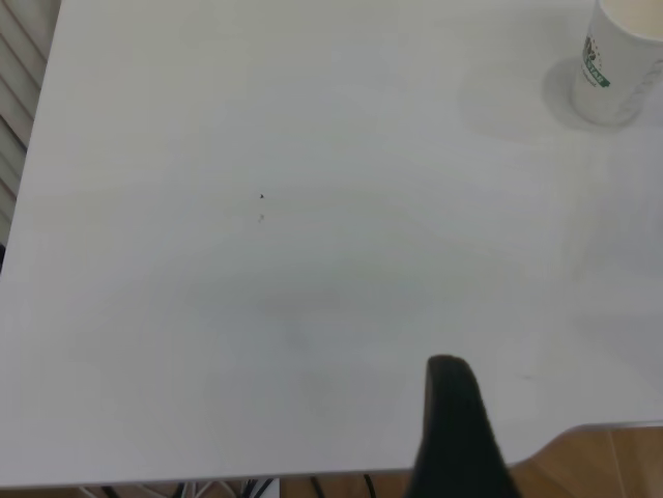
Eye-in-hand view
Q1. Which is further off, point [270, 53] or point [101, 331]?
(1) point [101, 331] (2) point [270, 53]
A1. (2) point [270, 53]

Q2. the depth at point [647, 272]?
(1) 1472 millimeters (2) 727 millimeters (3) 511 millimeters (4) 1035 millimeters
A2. (3) 511 millimeters

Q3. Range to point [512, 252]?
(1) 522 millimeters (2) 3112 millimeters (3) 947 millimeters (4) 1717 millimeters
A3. (1) 522 millimeters

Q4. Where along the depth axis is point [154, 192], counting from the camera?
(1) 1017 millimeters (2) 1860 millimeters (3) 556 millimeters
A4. (3) 556 millimeters

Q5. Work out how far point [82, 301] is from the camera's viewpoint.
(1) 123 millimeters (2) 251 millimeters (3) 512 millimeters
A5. (3) 512 millimeters

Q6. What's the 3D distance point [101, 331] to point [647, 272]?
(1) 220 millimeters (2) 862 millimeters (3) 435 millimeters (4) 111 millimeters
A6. (3) 435 millimeters

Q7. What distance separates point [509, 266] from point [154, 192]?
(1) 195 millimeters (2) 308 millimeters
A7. (2) 308 millimeters

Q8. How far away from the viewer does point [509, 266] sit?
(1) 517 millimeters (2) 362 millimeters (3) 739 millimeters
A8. (1) 517 millimeters

